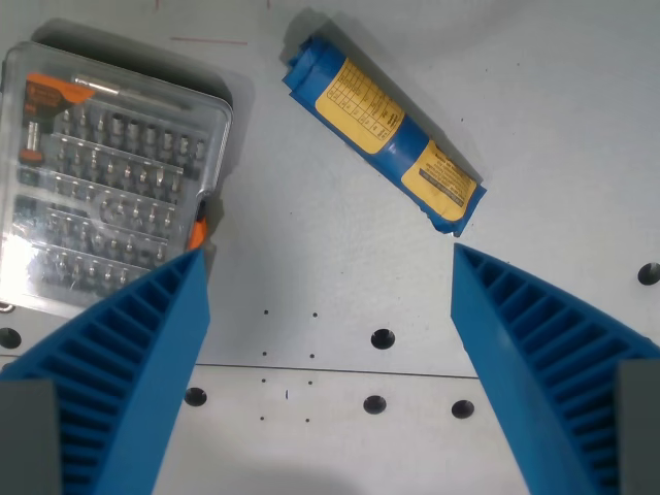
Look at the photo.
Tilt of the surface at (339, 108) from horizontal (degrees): 17
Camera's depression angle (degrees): 67
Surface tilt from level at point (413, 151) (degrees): 10
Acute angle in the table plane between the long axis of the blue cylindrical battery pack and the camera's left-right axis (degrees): 42
